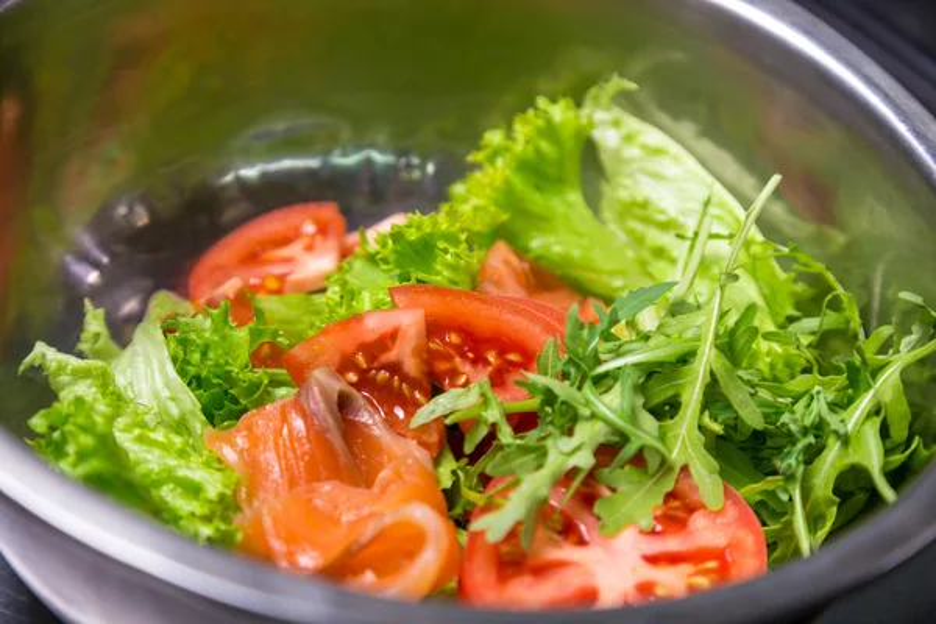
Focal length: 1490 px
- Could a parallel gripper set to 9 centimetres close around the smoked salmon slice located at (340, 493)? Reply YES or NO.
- YES
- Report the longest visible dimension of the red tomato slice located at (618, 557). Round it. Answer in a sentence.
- The estimated length of the red tomato slice located at (618, 557) is 7 centimetres.
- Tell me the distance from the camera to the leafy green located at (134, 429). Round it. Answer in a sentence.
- Relative to the camera, the leafy green located at (134, 429) sits at a depth of 34 centimetres.
